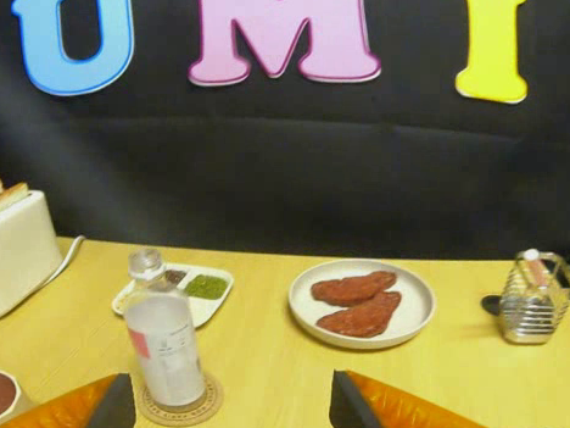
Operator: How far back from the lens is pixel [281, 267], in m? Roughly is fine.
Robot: around 0.65 m
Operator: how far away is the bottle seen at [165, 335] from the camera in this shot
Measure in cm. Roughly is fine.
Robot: around 30 cm
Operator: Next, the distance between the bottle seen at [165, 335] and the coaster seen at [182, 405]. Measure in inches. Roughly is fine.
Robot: around 4 in
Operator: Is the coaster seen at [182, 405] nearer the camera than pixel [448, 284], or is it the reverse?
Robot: the coaster seen at [182, 405]
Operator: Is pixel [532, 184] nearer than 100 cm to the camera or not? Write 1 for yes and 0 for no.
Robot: 1
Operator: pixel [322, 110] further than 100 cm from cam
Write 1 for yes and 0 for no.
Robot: 0
